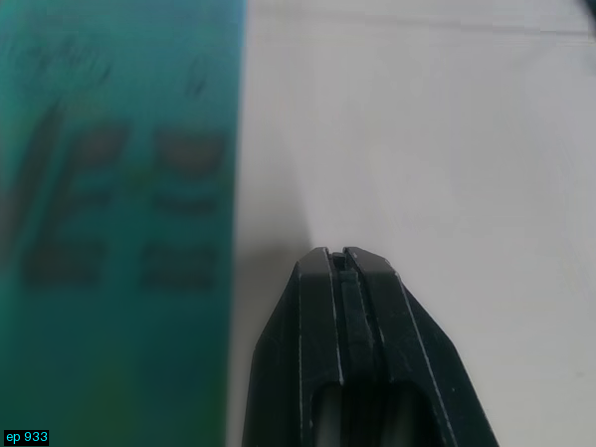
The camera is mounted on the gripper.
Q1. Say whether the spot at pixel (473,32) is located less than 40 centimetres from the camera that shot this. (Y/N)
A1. Y

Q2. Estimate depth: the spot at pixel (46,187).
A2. Approximately 9 centimetres

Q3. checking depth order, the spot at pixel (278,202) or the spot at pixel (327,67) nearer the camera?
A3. The spot at pixel (278,202)

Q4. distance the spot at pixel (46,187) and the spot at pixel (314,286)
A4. Approximately 6 centimetres

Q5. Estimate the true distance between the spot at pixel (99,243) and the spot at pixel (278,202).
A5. Approximately 5 centimetres

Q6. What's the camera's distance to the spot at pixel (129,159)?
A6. Approximately 9 centimetres

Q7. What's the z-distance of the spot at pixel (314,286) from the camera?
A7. Approximately 7 centimetres

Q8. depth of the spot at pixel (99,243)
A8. Approximately 8 centimetres

